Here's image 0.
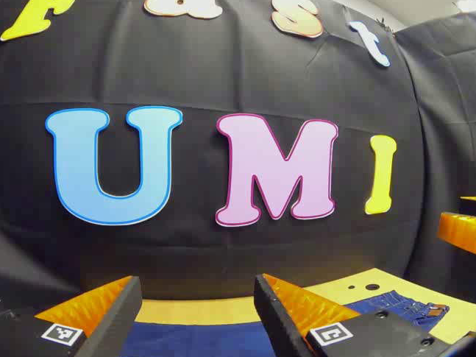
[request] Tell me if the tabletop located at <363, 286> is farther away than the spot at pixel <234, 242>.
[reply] yep
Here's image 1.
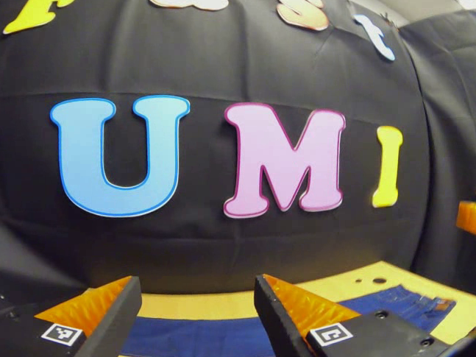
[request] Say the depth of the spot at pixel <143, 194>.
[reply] 463 mm
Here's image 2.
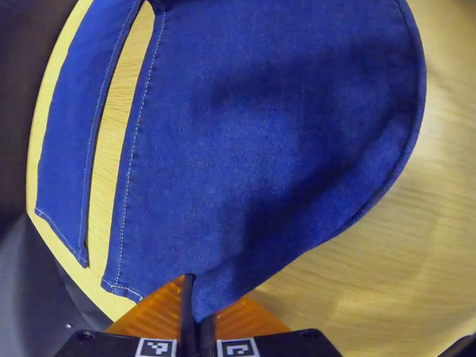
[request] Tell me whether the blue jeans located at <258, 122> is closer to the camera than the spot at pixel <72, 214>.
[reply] yep
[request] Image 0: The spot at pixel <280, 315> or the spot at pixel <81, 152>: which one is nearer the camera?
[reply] the spot at pixel <280, 315>
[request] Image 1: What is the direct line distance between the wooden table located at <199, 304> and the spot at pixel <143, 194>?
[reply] 400 mm
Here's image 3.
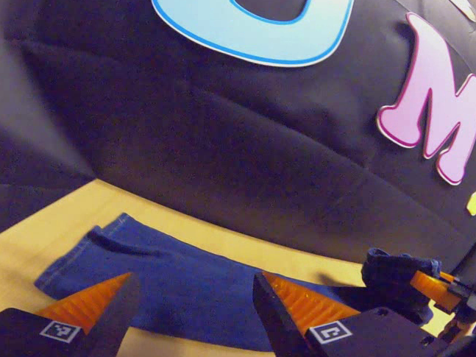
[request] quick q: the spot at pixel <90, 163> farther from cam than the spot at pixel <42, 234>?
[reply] yep
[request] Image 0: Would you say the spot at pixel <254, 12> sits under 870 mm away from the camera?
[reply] yep
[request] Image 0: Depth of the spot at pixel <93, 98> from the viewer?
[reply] 412 mm
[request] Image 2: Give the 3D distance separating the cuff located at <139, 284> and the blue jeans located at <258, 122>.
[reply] 172 mm
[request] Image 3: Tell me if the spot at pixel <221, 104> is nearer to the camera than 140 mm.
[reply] nope
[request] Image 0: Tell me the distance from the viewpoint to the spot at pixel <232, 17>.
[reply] 511 mm
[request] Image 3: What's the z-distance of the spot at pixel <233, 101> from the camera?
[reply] 313 mm
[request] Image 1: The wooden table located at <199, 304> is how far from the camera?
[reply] 578 mm
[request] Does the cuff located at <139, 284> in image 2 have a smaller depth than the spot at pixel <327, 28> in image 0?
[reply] yep
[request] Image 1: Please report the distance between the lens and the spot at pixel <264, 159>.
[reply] 552 mm
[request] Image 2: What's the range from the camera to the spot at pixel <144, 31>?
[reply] 168 mm
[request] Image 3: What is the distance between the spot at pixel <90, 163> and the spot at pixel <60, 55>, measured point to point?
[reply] 255 mm
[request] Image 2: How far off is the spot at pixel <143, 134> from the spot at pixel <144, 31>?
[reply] 120 mm
